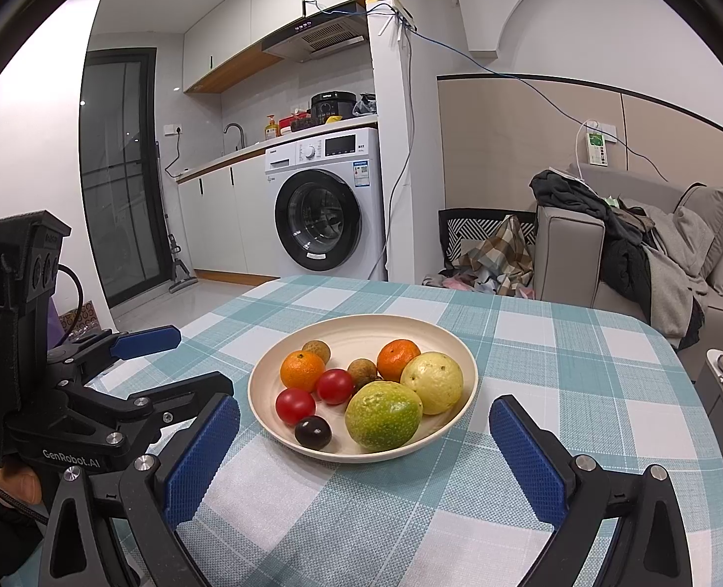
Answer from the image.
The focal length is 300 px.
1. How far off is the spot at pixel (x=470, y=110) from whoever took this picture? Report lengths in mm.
1314 millimeters.
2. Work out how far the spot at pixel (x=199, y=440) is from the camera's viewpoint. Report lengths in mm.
70 millimeters.
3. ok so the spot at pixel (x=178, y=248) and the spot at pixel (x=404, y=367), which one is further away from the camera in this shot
The spot at pixel (x=178, y=248).
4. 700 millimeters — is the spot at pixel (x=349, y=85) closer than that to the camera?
No.
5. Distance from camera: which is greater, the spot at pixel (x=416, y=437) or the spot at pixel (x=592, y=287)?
The spot at pixel (x=592, y=287).
